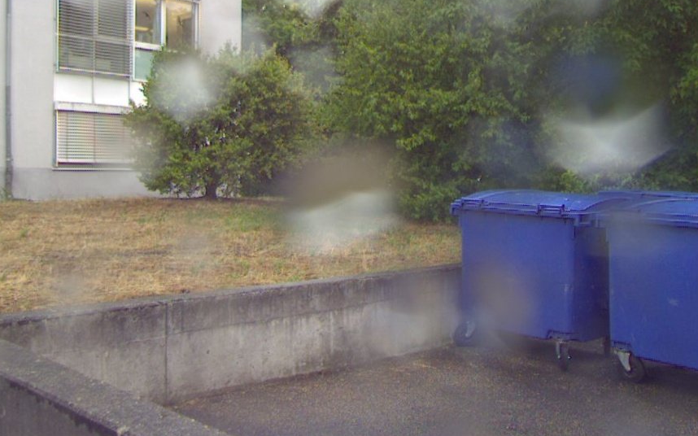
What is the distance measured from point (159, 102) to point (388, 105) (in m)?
5.67

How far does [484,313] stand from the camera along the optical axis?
687 centimetres

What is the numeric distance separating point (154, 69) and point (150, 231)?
7.25 meters

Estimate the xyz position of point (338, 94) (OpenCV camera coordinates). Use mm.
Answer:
(-200, -1929, 12991)

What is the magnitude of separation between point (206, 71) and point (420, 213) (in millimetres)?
5728

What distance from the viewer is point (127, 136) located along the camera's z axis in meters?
16.5

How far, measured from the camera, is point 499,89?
12.5 metres

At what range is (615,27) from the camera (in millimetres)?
10165

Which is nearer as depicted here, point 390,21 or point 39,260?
point 39,260

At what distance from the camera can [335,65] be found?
12287mm

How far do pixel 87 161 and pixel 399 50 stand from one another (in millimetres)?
9235

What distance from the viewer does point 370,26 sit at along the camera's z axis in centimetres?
1250

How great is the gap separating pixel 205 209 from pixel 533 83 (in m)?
5.49

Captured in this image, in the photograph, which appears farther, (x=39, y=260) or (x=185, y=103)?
(x=185, y=103)

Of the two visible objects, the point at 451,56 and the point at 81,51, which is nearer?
the point at 451,56

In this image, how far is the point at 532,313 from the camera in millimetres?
6638

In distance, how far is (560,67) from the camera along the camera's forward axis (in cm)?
1155

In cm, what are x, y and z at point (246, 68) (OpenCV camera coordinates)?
(-201, -280, 1540)

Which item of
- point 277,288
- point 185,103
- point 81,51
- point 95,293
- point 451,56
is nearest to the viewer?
point 95,293

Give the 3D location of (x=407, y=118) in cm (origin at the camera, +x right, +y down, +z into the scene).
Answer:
(87, -144, 1211)

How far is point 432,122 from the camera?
1262 centimetres

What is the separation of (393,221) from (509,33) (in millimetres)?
3072

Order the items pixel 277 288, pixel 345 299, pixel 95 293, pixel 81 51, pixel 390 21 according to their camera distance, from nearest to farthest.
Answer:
pixel 95 293 → pixel 277 288 → pixel 345 299 → pixel 390 21 → pixel 81 51
